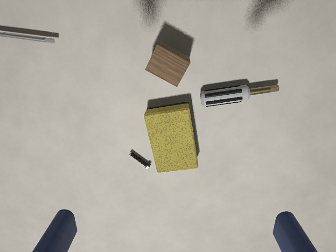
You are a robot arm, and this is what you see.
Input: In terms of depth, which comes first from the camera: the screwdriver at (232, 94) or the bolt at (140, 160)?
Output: screwdriver
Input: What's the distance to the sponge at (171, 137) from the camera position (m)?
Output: 0.29
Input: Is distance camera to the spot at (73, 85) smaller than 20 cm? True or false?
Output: false
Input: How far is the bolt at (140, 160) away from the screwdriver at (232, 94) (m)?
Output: 0.16
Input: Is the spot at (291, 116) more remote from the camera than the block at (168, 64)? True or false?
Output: true
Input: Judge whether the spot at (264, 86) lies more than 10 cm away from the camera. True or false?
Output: true
